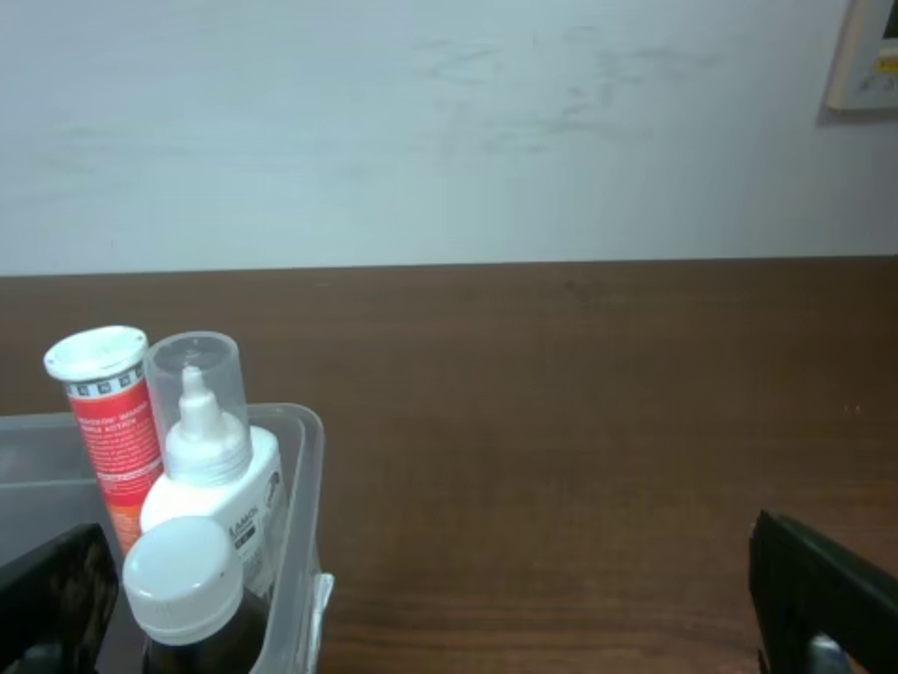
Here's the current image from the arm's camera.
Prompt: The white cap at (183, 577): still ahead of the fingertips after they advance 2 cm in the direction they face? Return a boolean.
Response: true

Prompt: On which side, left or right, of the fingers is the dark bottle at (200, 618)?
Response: left

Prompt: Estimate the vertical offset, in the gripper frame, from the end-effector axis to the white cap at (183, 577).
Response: down 5.5 cm

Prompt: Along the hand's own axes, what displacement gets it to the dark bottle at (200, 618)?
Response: left 5.5 cm, down 6.5 cm, forward 4.3 cm

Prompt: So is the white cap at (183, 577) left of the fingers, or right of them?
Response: left

